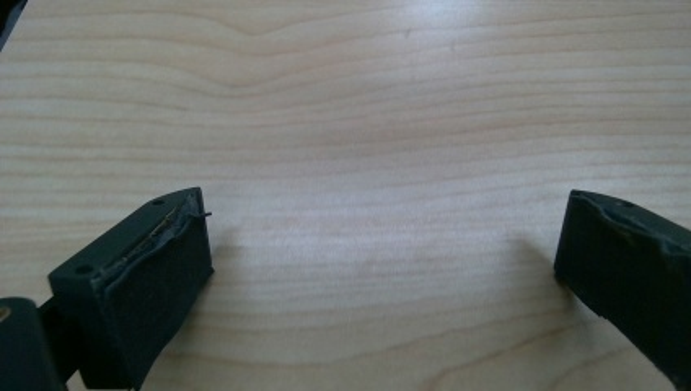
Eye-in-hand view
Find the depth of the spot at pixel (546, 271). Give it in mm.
98 mm.
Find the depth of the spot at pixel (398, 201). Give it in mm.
107 mm.
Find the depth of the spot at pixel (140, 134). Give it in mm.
119 mm.
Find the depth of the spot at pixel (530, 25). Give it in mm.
134 mm.
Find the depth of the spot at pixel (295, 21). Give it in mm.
138 mm.
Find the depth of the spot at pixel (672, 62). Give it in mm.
125 mm.
